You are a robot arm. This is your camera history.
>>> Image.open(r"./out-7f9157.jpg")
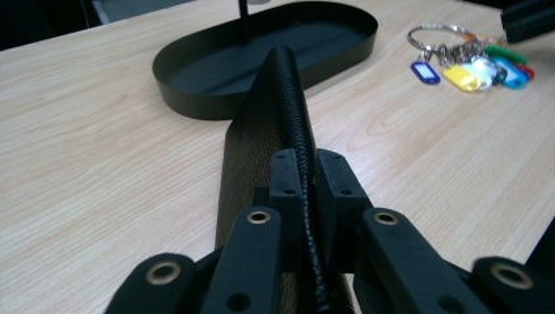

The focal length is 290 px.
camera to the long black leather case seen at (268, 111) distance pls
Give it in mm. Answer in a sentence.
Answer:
The long black leather case seen at (268, 111) sits about 168 mm away.
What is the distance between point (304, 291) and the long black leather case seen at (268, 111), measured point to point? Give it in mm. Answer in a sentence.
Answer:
I get 110 mm.
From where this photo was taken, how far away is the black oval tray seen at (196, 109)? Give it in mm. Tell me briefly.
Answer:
Close to 275 mm.
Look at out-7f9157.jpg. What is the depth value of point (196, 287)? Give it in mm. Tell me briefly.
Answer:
Roughly 60 mm.
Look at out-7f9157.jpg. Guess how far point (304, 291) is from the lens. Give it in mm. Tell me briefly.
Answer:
Estimated at 81 mm.
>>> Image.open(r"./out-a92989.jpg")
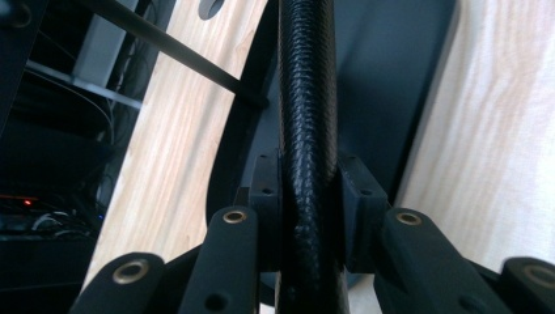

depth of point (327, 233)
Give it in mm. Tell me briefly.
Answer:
Roughly 86 mm from the viewpoint.
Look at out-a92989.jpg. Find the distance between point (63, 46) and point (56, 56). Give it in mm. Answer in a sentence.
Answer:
The distance is about 52 mm.
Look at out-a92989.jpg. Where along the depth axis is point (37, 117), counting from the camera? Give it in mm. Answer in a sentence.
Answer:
It's roughly 1243 mm from the lens.
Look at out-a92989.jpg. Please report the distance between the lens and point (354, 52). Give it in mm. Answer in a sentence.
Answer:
It's about 230 mm away.
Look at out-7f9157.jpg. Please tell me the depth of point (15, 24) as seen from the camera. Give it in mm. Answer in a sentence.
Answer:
I'd estimate 1132 mm.
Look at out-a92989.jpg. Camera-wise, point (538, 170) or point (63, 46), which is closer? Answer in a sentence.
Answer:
Point (538, 170) is the nearer one.
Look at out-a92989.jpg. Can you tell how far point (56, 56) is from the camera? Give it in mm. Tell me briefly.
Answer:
1189 mm.
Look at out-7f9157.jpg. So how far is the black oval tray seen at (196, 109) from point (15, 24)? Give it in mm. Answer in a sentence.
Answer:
I get 1384 mm.
